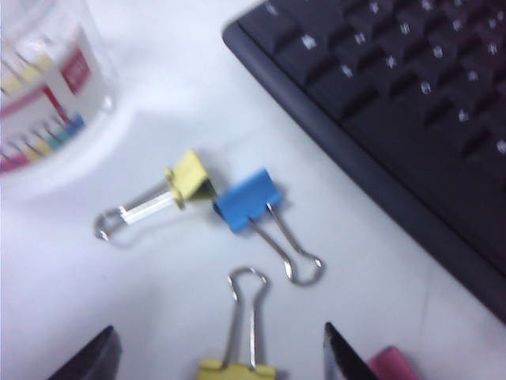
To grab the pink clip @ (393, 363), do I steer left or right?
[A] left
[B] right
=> B
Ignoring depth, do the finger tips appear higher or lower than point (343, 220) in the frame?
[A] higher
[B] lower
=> B
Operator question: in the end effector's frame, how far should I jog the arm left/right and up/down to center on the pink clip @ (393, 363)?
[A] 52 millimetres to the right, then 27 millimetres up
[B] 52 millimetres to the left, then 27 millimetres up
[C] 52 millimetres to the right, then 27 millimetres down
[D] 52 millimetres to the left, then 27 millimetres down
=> C
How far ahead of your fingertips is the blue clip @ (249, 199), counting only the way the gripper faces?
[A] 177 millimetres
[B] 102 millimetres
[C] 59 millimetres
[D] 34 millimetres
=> C
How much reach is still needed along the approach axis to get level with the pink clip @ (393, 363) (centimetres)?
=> 0.9 centimetres
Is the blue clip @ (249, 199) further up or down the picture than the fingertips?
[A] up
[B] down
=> A
